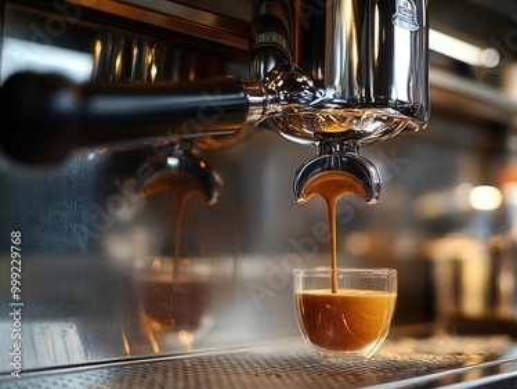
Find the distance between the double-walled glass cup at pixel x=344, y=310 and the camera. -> About 75.8 centimetres.
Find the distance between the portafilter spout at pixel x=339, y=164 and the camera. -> About 75.2 centimetres.
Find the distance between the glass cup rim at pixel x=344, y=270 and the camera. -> About 78.1 centimetres.
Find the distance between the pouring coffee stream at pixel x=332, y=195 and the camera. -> About 77.1 centimetres.
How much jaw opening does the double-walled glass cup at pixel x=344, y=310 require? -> Just about 6.1 centimetres.
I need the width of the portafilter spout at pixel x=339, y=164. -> Approximately 4.9 centimetres.
